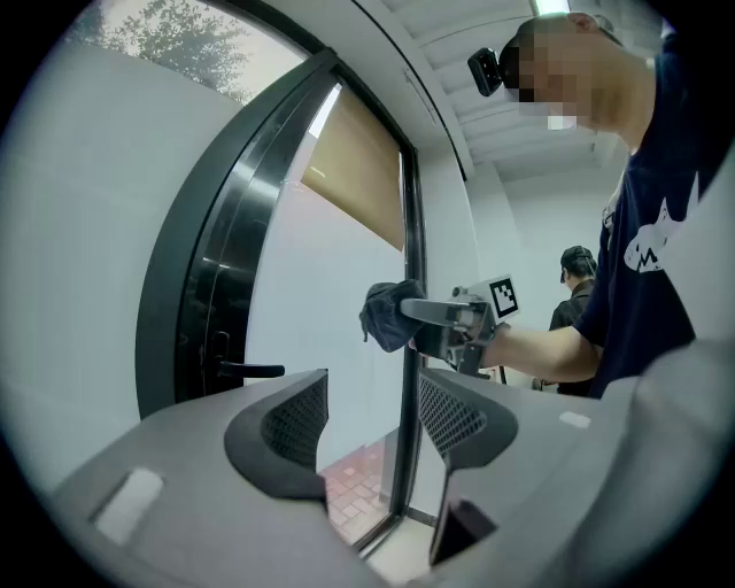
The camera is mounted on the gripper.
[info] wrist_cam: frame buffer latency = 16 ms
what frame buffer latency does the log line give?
16 ms

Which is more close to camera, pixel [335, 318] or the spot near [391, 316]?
spot near [391, 316]

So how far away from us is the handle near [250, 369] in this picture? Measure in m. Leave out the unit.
0.232

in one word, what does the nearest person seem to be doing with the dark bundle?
holding

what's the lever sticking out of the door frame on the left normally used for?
it's normally used to open and close the door.

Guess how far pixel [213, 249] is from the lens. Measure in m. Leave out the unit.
0.227

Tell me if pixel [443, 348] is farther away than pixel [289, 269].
no

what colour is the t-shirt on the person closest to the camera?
the t-shirt is navy blue.

